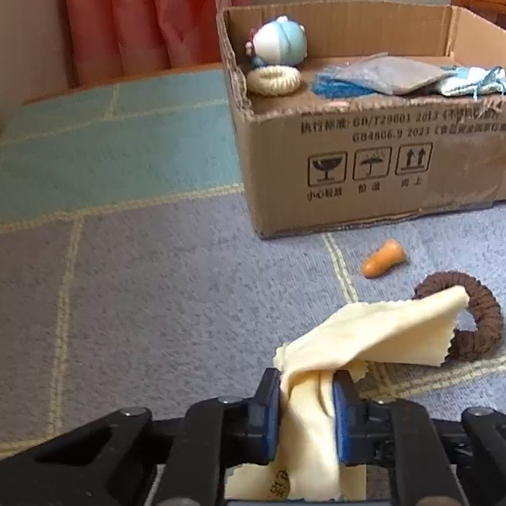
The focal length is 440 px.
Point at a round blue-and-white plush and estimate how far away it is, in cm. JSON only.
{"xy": [278, 43], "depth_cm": 35.2}
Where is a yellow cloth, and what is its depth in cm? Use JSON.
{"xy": [394, 332], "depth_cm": 14.9}
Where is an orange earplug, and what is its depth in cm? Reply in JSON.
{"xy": [390, 254], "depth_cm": 22.8}
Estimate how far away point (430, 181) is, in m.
0.242
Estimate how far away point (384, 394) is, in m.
0.186
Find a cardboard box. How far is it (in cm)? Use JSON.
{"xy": [321, 163], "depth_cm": 21.6}
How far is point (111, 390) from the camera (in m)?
0.180
